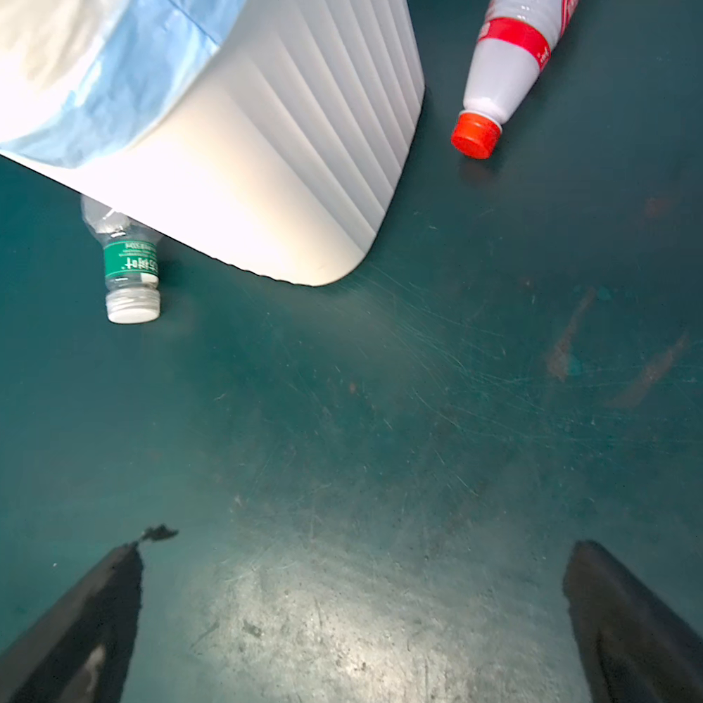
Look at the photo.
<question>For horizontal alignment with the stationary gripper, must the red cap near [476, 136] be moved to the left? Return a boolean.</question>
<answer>True</answer>
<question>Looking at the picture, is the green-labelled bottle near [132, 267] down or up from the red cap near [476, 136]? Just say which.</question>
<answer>down</answer>
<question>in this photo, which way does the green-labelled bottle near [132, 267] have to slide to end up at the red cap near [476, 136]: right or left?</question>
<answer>right</answer>
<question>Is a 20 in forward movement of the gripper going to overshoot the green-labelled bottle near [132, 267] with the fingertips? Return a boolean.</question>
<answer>True</answer>
